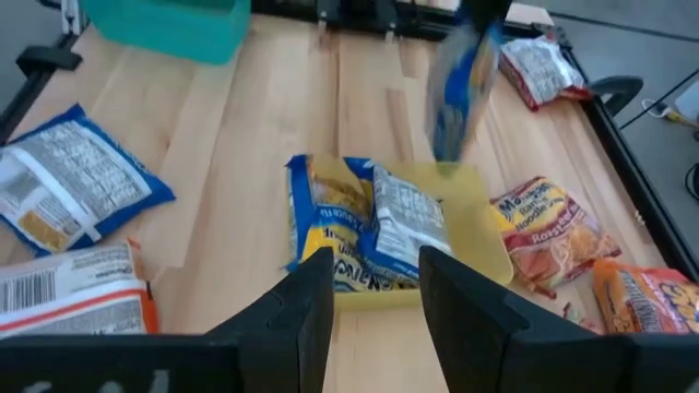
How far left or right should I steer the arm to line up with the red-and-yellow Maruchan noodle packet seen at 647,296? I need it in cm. 28.0 cm right.
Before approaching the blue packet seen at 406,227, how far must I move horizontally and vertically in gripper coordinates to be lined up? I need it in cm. 4.0 cm right and 7.0 cm down.
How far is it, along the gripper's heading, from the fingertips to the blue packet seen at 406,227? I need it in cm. Roughly 17.3 cm.
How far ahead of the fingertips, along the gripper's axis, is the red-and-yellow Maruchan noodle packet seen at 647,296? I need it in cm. Roughly 18.9 cm.
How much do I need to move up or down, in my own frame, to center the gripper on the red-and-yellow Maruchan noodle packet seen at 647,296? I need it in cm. 15.1 cm down.
